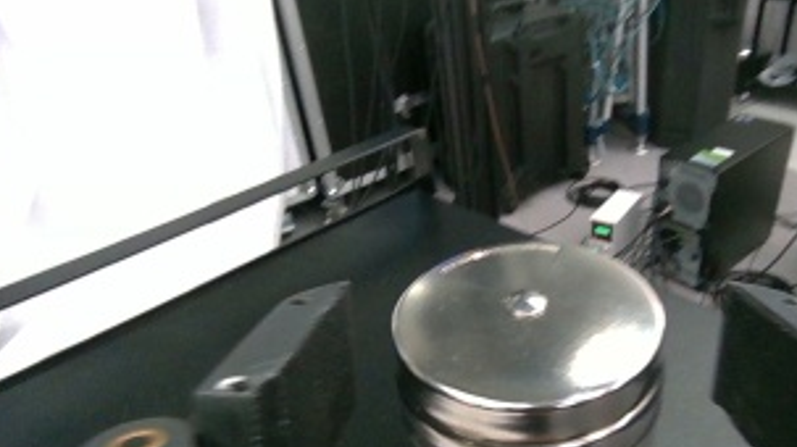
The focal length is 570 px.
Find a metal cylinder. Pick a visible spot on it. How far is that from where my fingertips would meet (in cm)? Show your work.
Where the fingertips would meet: at (528, 320), depth: about 11.2 cm
Metal cylinder: at (527, 324), depth: about 8.2 cm
Ahead = object depth - fingertip depth = 8.2 - 11.2 = -3.0 cm
Right of the fingertips: about -0.3 cm
Down from the fingertips: about -0.1 cm
Straight-line distance = sqrt(ahead^2 + right^2 + down^2) = sqrt((-3.0)^2 + (-0.3)^2 + (-0.1)^2) = 3.0 cm
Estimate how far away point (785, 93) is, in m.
2.571
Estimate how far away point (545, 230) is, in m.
1.874
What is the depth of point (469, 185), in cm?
138.7
